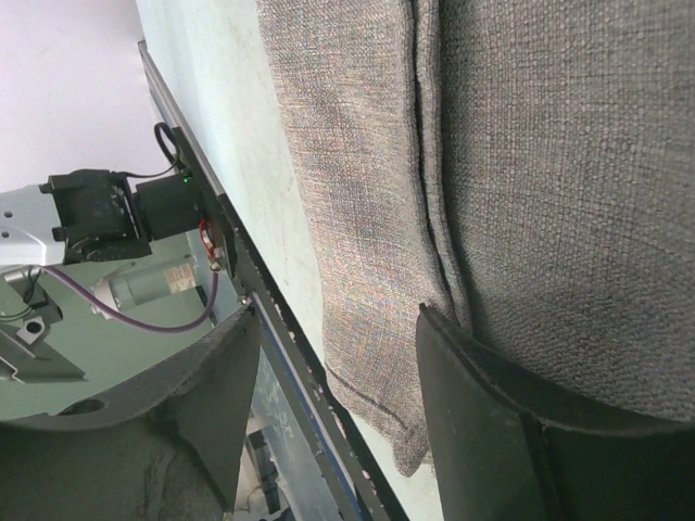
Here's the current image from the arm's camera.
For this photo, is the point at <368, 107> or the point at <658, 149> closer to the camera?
The point at <658, 149>.
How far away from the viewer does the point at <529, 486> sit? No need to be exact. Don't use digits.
Sixty-two millimetres.
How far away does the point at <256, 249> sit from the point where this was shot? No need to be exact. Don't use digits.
Four hundred four millimetres.
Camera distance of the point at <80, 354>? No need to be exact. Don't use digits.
One thousand fifty millimetres.
